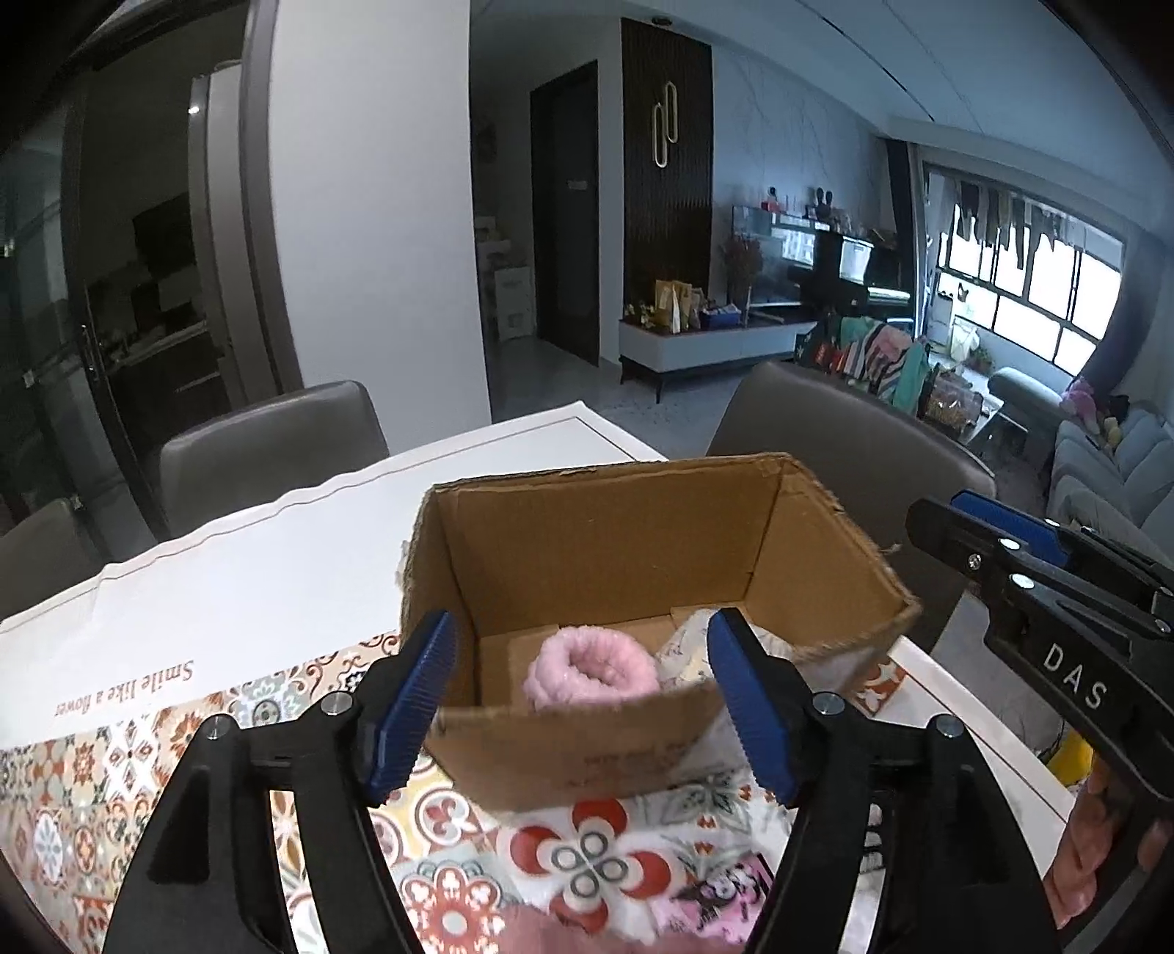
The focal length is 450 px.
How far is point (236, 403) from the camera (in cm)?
121.5
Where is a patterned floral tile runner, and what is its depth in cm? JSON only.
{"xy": [511, 856], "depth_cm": 20.5}
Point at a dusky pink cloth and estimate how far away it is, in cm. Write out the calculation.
Position in the image: (585, 664)
Opposite edges: (529, 669), (654, 661)
Size in pixels = √((654 − 529)² + (669 − 661)²) = 125 px
True size ≈ 7.3 cm
Distance = focal length × true size / size in pixels = 450 × 7.3 / 125 = 26.3 cm
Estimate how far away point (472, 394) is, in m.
1.453
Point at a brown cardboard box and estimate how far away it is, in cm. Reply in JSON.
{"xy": [625, 544], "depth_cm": 29.5}
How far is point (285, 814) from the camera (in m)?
0.202
